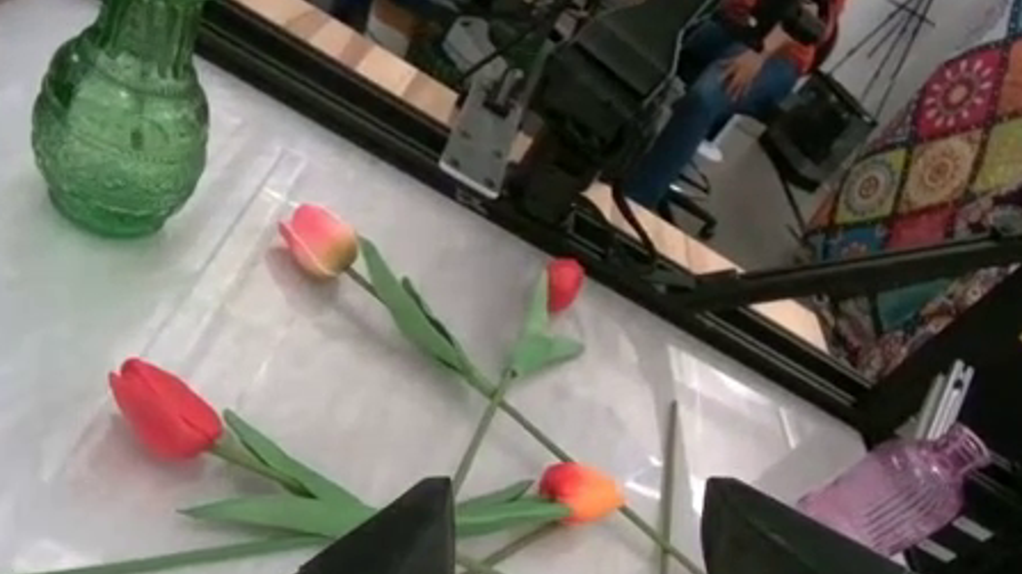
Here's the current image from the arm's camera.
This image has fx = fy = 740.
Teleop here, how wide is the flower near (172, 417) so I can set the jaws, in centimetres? Somewhere near 2.7 centimetres.
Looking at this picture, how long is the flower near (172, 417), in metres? Approximately 0.046 metres.
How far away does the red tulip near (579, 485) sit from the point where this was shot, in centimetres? I'd estimate 38.7 centimetres.
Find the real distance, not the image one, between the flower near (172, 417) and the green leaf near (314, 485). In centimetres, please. They're about 6.6 centimetres apart.
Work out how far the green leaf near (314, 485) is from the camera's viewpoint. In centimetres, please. It's 32.4 centimetres away.
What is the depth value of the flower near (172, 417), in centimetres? It's roughly 29.1 centimetres from the lens.
